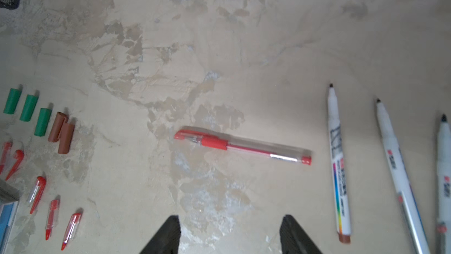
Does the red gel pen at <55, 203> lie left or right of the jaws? Left.
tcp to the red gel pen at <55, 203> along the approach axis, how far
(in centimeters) 12.4 centimeters.
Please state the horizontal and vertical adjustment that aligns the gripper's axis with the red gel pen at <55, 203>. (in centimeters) 25.2 centimeters to the left, 12.6 centimeters down.
